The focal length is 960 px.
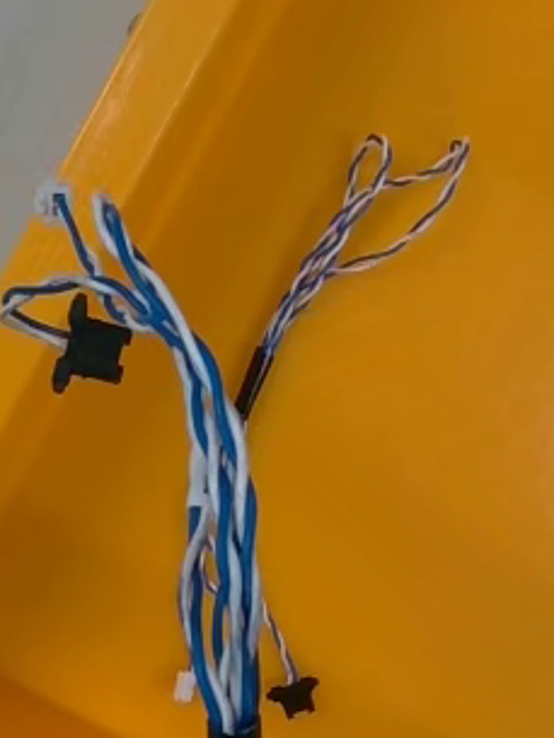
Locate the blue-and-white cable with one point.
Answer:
(216, 465)

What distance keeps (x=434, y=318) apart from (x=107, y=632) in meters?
0.13

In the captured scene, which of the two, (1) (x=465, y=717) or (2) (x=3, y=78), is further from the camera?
(1) (x=465, y=717)

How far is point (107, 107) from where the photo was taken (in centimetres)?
19.7

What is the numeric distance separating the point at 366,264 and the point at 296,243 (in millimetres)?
20

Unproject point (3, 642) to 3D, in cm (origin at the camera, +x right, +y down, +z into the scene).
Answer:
(-7.9, 7.9, 26.8)

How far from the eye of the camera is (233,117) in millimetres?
259

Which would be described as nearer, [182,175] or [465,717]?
[182,175]

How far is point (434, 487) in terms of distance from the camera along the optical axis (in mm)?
273

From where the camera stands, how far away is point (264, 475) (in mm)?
269

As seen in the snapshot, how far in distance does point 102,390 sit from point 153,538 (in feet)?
0.14

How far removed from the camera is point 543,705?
0.28 m

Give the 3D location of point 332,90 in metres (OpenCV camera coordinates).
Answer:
(0.014, -0.073, 0.262)

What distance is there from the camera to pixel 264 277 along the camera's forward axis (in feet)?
0.87

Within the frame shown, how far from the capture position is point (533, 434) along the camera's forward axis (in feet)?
0.90

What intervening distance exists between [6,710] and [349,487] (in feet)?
0.38

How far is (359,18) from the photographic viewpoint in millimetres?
261
